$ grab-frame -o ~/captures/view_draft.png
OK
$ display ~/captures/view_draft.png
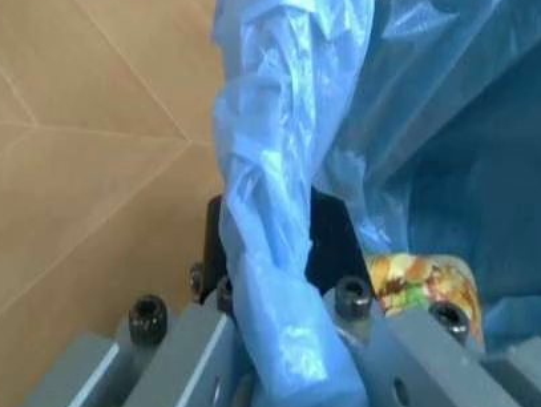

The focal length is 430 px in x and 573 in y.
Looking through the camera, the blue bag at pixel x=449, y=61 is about 212 millimetres away.
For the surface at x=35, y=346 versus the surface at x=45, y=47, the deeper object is the surface at x=45, y=47.
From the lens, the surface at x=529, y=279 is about 243 millimetres away.
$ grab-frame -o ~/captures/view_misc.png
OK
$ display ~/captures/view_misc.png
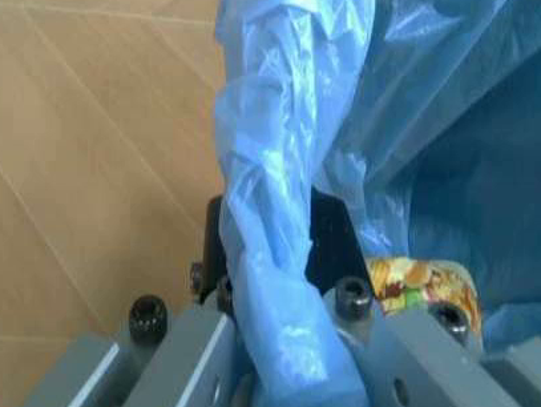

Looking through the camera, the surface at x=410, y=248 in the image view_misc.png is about 264 millimetres away.
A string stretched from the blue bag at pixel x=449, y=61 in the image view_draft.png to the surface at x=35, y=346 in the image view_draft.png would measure 431 millimetres.
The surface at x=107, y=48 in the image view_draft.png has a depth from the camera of 606 millimetres.
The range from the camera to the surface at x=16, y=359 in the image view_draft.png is 424 millimetres.
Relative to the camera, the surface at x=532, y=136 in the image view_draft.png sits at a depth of 225 millimetres.
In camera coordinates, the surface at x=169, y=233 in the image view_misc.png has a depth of 526 millimetres.
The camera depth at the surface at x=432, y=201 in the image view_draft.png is 270 millimetres.
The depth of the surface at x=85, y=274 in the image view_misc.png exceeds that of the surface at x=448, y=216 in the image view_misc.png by 226 millimetres.
